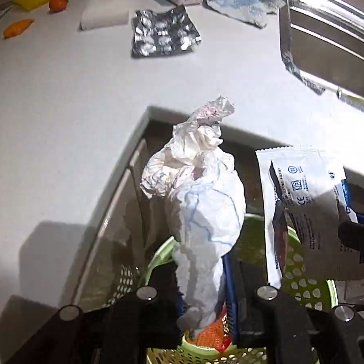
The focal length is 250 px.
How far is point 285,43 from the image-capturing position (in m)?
0.268

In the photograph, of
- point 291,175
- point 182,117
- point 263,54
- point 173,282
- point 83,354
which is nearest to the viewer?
point 83,354

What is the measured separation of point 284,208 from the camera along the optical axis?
6.23 inches

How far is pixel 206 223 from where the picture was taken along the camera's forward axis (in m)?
0.095

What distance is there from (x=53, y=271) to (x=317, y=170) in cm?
18.1

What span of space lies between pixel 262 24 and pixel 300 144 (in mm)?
207

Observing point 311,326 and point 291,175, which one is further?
point 291,175

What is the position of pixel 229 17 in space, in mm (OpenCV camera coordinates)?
(61, -234, 291)

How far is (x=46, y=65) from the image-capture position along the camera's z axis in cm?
22.0

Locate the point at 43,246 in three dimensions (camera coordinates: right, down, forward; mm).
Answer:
(-87, 39, 134)

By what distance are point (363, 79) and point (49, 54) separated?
2.279 ft

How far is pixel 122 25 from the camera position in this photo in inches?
10.33

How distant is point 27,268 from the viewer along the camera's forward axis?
12.7cm

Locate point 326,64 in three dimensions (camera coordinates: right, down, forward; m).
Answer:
(0.364, -0.307, 0.510)

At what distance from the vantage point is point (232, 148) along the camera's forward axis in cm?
20.9

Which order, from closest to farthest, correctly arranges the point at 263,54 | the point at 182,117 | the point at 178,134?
the point at 178,134 → the point at 182,117 → the point at 263,54

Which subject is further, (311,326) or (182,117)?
(182,117)

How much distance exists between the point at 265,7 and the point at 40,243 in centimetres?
43.6

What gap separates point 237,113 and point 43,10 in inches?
15.74

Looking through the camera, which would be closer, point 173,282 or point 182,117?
point 173,282

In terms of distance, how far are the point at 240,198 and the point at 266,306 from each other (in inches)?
2.12

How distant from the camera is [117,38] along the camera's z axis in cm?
24.5

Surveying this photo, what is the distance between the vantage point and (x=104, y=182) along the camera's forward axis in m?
0.158
